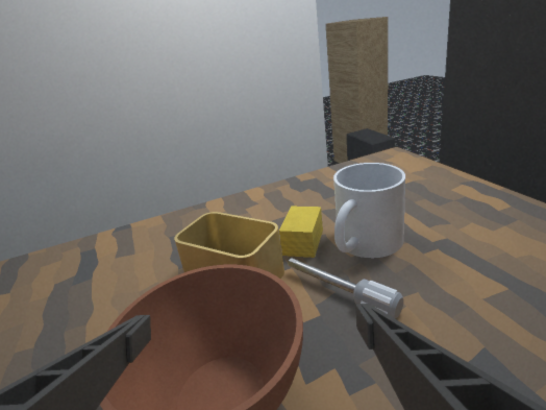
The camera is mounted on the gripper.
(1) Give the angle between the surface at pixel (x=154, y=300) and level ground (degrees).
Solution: about 83°
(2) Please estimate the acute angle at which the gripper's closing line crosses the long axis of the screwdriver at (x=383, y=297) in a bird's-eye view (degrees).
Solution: about 42°
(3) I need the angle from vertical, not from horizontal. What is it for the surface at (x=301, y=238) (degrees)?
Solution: about 0°
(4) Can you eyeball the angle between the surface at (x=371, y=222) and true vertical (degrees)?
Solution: about 0°
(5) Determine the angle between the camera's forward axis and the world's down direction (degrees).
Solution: about 62°
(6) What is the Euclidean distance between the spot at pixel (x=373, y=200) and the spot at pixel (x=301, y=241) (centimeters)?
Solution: about 9.4cm
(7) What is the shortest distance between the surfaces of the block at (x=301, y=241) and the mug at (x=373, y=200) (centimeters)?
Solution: about 2.1cm
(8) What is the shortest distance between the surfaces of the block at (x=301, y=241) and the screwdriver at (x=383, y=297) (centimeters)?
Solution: about 2.3cm
